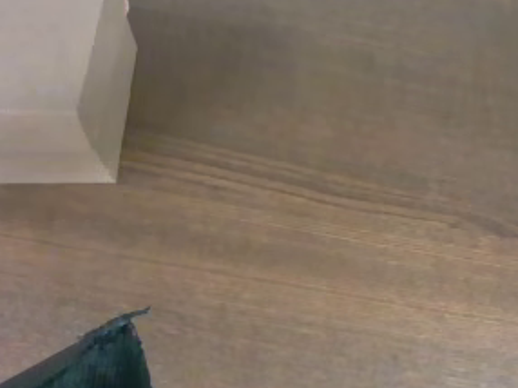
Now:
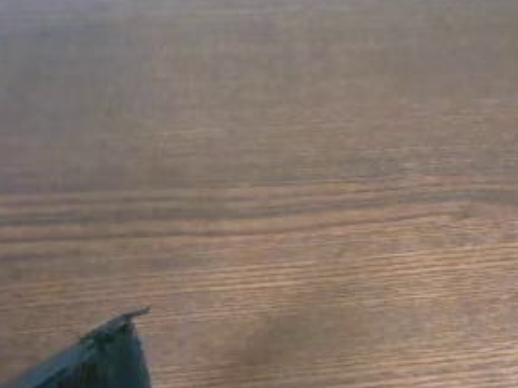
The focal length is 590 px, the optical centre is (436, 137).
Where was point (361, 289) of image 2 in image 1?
[389, 253]
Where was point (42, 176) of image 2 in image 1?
[232, 139]
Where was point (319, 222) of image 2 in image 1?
[375, 209]
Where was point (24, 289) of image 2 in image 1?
[223, 207]
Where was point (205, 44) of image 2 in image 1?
[329, 62]
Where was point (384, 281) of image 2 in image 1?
[401, 253]
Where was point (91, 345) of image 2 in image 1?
on the gripper
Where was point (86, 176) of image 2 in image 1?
[255, 145]
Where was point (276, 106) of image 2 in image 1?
[365, 123]
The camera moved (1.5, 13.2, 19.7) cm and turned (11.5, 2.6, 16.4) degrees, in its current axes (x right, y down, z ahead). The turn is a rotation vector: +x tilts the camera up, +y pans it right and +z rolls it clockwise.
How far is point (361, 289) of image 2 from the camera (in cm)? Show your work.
Same point in image 1: (389, 253)
Lens distortion: small
With the camera's turn undone = (389, 253) rotated by (-11.5, -2.6, -16.4) degrees = (413, 395)
Disparity in y = 395 − 289 = 106 px
Pixels from centre = 395 − 137 = 258 px
Depth = (focal length × move down − pixels from centre × move ahead) / disparity = (590 × 13.2 − 258 × 19.7) / 106 = (7788 − 5082.6) / 106 = 2705.4 / 106 = 25.5 cm
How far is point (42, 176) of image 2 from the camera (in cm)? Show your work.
Same point in image 1: (232, 139)
Lens distortion: small
With the camera's turn undone = (232, 139) rotated by (-11.5, -2.6, -16.4) degrees = (222, 324)
Disparity in x = 222 − 42 = 180 px
Pixels from centre = 222 − 436 = -214 px
Depth = (focal length × move right − pixels from centre × move ahead) / disparity = (590 × 1.5 − (-214) × 19.7) / 180 = (885 − (-4215.8)) / 180 = 5100.8 / 180 = 28.3 cm
